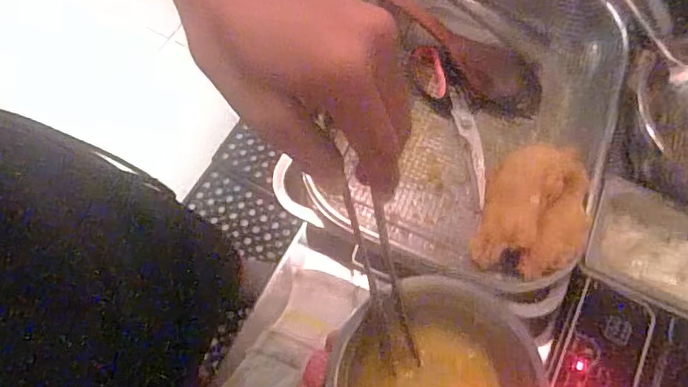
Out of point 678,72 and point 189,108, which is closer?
point 189,108

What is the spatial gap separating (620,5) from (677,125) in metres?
0.159

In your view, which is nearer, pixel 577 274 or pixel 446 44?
pixel 577 274

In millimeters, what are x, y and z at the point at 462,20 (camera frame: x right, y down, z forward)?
(145, -214, 655)

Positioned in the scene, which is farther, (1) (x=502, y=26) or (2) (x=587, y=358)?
(1) (x=502, y=26)

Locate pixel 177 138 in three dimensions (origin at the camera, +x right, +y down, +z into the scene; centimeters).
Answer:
(-14.5, -4.9, 46.6)

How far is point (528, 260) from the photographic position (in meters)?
0.493

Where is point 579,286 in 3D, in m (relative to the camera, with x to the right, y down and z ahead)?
(0.210, 0.082, 0.487)

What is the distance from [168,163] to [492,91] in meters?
0.382

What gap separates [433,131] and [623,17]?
0.830ft

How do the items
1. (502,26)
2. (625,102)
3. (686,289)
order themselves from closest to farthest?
(686,289)
(625,102)
(502,26)

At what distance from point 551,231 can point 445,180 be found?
0.427 ft

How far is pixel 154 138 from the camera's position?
1.513 ft

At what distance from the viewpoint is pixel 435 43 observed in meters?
0.639

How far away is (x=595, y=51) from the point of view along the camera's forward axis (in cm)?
62.8

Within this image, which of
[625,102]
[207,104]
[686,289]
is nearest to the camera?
[207,104]

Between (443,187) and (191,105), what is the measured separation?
10.93 inches

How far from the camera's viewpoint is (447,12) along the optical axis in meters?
0.653

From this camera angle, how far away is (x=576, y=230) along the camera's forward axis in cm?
49.0

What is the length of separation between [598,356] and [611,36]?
0.364 m

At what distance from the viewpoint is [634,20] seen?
0.598 meters

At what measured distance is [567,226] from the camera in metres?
0.492

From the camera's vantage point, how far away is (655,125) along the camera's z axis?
0.547 m
